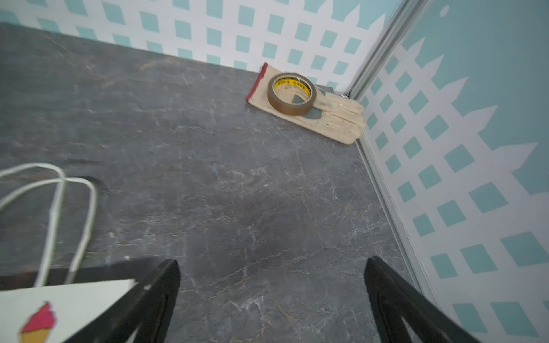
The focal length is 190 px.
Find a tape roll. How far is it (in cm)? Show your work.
Location: (286, 79)
Opposite edges: (268, 85), (313, 102)
Span in pixels = sqrt((313 - 268)**2 + (102 - 85)**2) = 48 px
True span ~ 9.5 cm
Depth = focal length * true span / span in pixels = 190 * 9.5 / 48 = 37.6 cm
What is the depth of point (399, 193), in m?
0.373
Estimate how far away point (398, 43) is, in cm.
39.7
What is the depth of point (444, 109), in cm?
30.7
